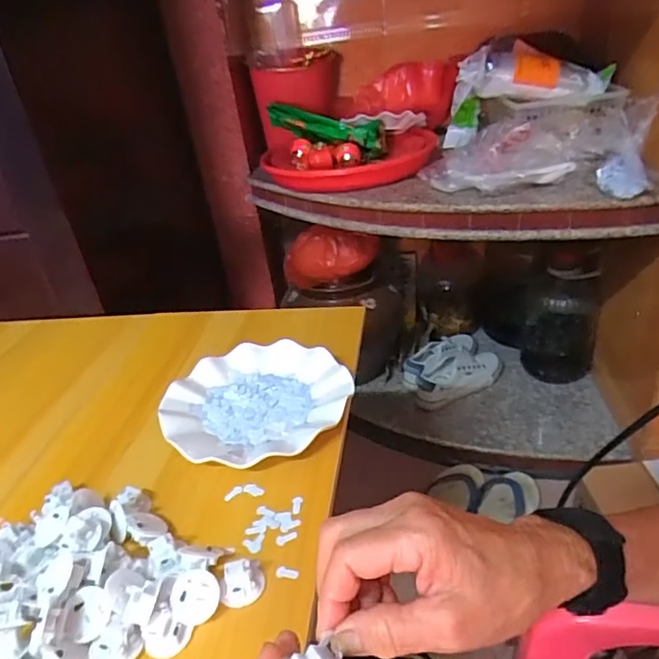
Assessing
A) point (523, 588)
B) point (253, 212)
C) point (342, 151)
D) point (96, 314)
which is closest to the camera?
point (523, 588)

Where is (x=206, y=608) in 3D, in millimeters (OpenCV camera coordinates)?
(-83, 187, 363)

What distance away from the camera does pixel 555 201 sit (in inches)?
33.47

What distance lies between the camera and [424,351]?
4.347 ft

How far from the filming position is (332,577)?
276 mm

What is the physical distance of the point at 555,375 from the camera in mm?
1264

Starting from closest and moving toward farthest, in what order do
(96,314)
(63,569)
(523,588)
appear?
(523,588)
(63,569)
(96,314)

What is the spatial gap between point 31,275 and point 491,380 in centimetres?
98.0

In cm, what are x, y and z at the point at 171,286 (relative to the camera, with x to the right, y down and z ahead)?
(-40.9, -11.3, 140.0)

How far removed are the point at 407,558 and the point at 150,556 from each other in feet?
0.759

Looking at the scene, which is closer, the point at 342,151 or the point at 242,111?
the point at 342,151

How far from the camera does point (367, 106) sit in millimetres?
1211

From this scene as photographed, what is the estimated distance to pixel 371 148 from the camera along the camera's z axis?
3.469 feet

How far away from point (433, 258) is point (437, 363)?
0.293 metres

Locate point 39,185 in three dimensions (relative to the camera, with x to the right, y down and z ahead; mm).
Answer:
(-377, -187, 700)

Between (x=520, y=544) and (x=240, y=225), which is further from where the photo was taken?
(x=240, y=225)

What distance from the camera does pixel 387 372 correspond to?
136.1 centimetres

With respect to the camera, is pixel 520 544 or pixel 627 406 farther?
pixel 627 406

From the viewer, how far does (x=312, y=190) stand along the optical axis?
1025mm

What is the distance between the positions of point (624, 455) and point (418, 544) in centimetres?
96.4

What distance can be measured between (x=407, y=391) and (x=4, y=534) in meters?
0.978

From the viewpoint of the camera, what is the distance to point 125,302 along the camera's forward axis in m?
1.380

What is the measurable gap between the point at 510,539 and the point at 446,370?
3.280 feet
